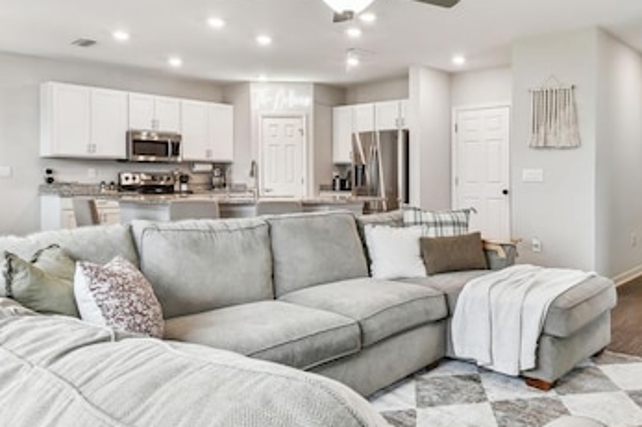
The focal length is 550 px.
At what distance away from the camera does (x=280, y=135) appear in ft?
26.3

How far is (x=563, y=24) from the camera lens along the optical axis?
15.8 feet

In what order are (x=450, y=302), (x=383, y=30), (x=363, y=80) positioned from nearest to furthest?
(x=450, y=302)
(x=383, y=30)
(x=363, y=80)

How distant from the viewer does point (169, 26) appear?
5.22m

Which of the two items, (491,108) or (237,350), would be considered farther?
(491,108)

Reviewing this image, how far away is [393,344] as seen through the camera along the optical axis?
2.91 meters

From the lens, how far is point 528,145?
17.7ft

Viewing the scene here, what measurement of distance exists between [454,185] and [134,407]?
22.6 feet

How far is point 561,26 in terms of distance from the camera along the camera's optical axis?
4.88 m

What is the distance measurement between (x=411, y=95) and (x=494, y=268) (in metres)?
3.68

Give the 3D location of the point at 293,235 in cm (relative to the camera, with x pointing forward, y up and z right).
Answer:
(332, -13, -15)

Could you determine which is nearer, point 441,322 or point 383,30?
point 441,322

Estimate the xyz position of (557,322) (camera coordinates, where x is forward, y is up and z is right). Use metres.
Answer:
(2.78, -0.57, 1.25)

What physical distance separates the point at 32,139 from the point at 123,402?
6.86 meters

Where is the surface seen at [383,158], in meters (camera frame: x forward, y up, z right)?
(7.21, 0.75, 0.86)

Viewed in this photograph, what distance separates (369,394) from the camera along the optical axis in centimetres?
282

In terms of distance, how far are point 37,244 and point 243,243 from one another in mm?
975

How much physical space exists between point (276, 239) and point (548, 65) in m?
3.55

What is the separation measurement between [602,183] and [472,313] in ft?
9.17

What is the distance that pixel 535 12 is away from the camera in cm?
447

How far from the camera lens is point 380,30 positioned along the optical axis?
5.20m

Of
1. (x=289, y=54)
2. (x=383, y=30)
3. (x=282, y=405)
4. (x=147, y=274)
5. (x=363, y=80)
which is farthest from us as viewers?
(x=363, y=80)

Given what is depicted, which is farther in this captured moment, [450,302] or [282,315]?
[450,302]
